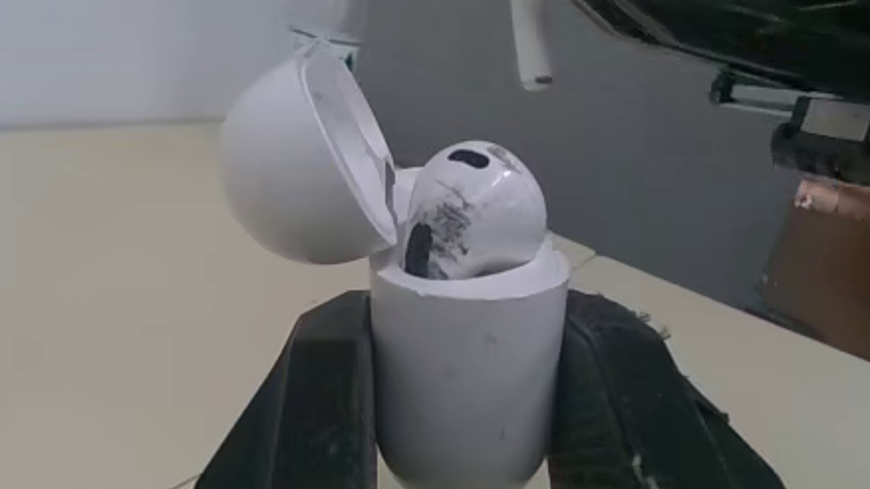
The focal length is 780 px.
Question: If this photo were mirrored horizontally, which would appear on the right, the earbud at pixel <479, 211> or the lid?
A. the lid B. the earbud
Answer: A.

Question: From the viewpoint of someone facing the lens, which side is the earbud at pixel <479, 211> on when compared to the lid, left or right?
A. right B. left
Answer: B.

